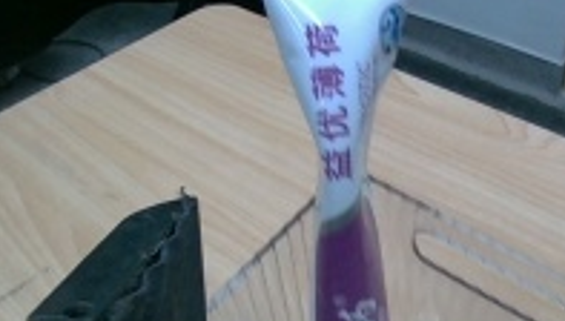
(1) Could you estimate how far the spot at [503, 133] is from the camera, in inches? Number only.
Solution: 15.3
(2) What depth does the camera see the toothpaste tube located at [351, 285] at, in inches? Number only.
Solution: 6.6
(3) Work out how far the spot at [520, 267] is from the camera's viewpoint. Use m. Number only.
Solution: 0.167
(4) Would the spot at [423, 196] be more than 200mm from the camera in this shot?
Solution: yes
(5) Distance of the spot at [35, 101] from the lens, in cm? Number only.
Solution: 45.9
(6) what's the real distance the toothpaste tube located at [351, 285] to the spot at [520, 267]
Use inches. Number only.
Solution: 1.9
